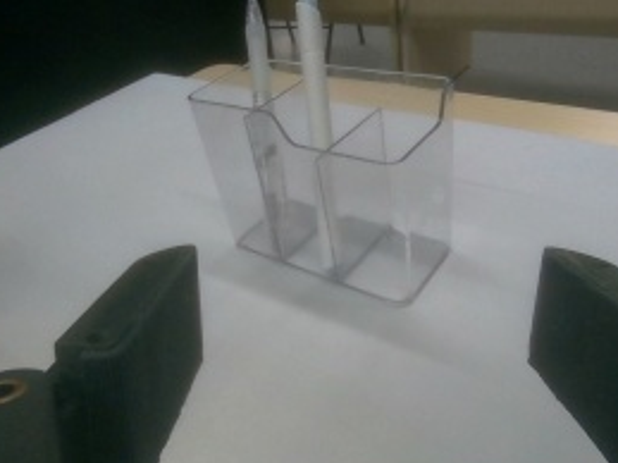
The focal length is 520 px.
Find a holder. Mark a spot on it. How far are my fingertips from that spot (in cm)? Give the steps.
Where the fingertips would meet: at (360, 274), depth ≈ 11.2 cm
Holder: at (340, 211), depth ≈ 25.5 cm
Forward = object depth - fingertip depth = 25.5 - 11.2 = 14.3 cm
Right of the fingertips ≈ 0.1 cm
Down from the fingertips ≈ -2.3 cm
Distance = sqrt(forward^2 + right^2 + down^2) = sqrt(14.3^2 + 0.1^2 + (-2.3)^2) = 14.5 cm
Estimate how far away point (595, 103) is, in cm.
185.9
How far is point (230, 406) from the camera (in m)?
0.24
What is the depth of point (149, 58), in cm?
124.5
